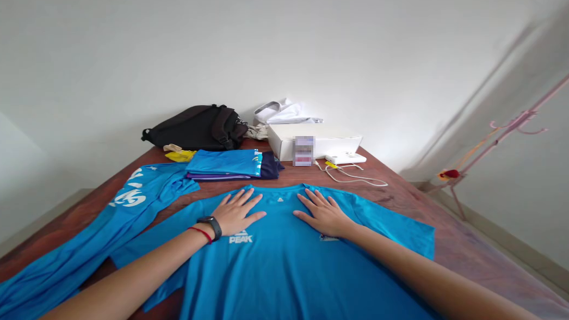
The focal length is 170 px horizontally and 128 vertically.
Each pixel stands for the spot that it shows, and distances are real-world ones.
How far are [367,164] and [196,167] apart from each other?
2.113 feet

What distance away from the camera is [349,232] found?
0.37 metres

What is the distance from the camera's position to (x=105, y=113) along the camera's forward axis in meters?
0.95

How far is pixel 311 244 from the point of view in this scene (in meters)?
0.39

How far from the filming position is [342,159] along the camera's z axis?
2.274 ft

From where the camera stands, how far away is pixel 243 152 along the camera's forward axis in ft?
2.05

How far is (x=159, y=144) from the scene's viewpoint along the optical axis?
654 millimetres

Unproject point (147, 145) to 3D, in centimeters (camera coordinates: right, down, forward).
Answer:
(-82.9, -11.3, 93.7)

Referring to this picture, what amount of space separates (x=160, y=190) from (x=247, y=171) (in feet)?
0.88

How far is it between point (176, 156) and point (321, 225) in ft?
1.93

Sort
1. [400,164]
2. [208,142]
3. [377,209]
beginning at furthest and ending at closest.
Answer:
[400,164]
[208,142]
[377,209]

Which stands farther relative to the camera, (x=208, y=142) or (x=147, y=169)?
(x=208, y=142)

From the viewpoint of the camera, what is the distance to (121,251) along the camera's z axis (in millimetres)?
323

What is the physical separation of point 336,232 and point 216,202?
310 mm

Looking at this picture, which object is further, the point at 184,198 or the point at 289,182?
the point at 289,182

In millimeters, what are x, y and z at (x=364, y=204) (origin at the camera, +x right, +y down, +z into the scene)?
(220, 163, 507)

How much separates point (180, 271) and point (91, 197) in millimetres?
418

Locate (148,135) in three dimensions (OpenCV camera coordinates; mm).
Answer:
(-592, -139, 669)

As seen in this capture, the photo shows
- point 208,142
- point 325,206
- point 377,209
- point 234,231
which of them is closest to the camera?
point 234,231

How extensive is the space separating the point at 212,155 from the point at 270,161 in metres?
0.22

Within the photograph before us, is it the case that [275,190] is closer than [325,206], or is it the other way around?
[325,206]

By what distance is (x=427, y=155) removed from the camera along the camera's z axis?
139.4 cm

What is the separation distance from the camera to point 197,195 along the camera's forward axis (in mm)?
481
